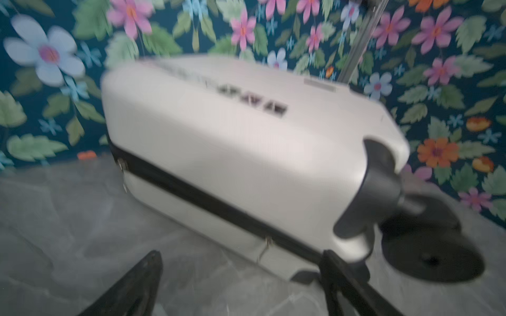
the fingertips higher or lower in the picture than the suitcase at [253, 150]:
lower
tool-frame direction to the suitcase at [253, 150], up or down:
up
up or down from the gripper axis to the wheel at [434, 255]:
down
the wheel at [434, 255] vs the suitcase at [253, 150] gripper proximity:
the suitcase
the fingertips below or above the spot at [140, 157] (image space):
below
